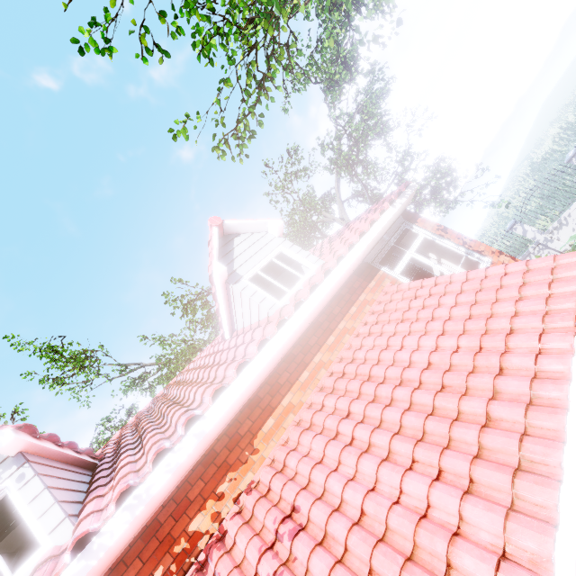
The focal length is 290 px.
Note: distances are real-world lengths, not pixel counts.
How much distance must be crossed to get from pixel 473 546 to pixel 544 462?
89cm

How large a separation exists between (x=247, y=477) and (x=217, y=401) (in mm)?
1150

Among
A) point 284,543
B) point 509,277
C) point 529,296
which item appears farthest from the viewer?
point 509,277

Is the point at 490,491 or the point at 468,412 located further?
the point at 468,412

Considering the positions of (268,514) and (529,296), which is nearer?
(268,514)

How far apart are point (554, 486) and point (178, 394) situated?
6087 mm

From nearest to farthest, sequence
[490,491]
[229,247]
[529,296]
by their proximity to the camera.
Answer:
1. [490,491]
2. [529,296]
3. [229,247]

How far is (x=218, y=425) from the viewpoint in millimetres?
4082

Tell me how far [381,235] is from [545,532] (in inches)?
239

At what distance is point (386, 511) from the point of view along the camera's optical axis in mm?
2697

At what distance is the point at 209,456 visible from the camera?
421 cm

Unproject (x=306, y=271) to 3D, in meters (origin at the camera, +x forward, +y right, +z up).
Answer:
(7.32, 0.47, 0.42)

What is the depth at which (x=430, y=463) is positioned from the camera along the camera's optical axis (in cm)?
286

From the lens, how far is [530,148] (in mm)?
46844

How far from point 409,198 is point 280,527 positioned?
773cm

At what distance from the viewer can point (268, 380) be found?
497 centimetres

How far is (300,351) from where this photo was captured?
5.36 metres

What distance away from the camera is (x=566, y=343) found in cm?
302

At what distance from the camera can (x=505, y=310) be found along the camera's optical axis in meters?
3.89

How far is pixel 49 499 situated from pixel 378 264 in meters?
7.05

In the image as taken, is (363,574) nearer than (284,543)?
Yes

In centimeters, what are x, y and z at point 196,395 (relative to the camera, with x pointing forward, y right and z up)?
(479, -152, -179)

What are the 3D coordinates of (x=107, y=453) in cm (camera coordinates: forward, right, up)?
(645, -404, -370)
